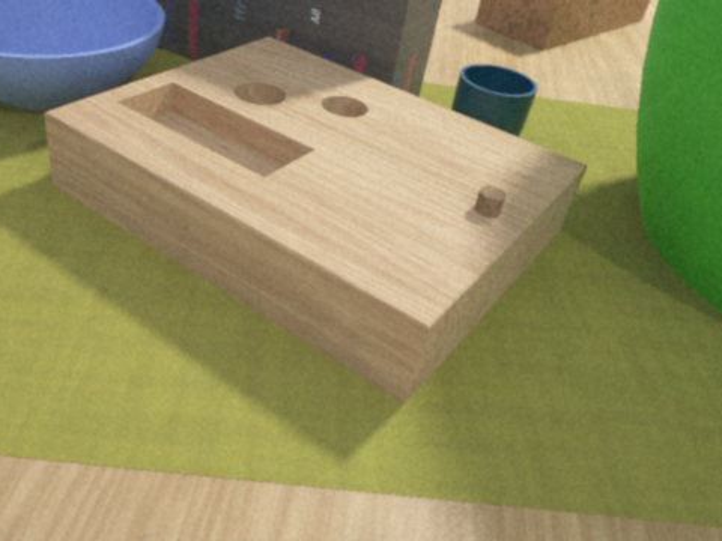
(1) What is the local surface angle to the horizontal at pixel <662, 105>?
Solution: 78 degrees
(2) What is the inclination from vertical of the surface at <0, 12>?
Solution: 36 degrees
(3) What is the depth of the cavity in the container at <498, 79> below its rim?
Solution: 0.8 inches
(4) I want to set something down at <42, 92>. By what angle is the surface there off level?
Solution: 50 degrees
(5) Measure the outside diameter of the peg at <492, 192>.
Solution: 0.3 inches
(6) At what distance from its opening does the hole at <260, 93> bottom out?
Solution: 0.3 inches
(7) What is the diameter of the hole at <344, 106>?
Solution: 0.7 inches
